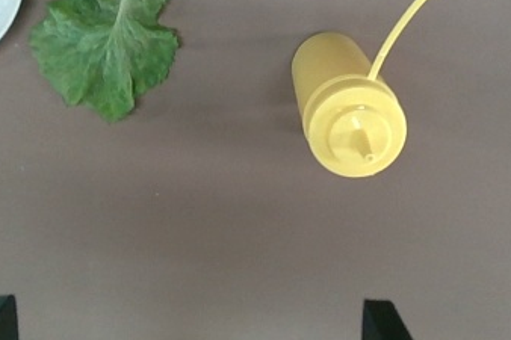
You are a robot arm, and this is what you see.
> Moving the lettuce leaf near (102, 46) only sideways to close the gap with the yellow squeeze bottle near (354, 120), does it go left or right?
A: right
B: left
A
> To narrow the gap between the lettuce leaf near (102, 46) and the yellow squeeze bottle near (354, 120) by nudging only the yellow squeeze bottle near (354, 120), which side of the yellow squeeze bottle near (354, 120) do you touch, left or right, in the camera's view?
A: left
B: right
B
